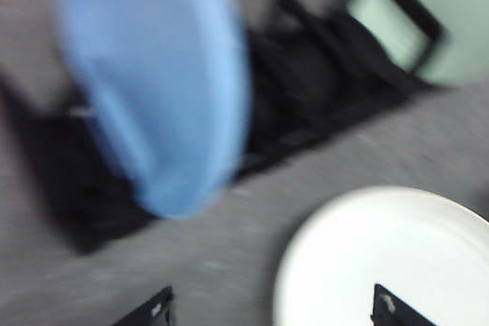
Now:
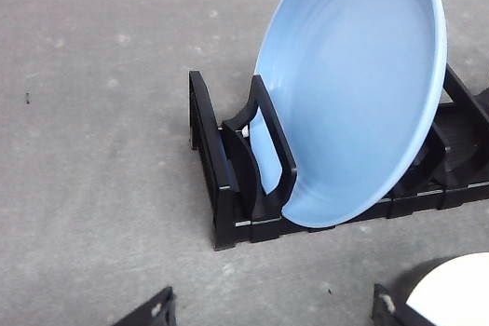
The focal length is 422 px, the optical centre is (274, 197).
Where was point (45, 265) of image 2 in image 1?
out of view
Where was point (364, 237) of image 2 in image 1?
[241, 200]
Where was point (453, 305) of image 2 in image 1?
[332, 250]
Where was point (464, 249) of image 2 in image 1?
[340, 186]
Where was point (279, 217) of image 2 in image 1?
[140, 211]
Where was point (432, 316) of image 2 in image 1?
[312, 268]
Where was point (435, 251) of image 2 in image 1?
[313, 197]
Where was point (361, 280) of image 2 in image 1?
[245, 250]
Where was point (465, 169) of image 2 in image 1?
[330, 105]
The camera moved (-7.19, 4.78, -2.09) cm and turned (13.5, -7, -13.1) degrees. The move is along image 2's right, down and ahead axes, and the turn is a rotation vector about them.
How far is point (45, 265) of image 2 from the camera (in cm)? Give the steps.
In image 1: out of view, so can't triangulate
Depth ≈ 30.8 cm
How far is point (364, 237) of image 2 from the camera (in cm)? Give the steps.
In image 1: (241, 200)
Lens distortion: small
Without the rotation = (241, 200) rotated by (-13.5, 7, 13.1) degrees = (281, 299)
Parallax in x = 281 − 364 = -83 px
Pixels from centre = 281 − 274 = 7 px
Depth = (focal length × move right − pixels from centre × move ahead) / parallax = (422 × (-7.19) − 7 × (-2.09)) / (-83) = (-3034.18 − (-14.63)) / (-83) = -3019.55 / (-83) = 36.4 cm
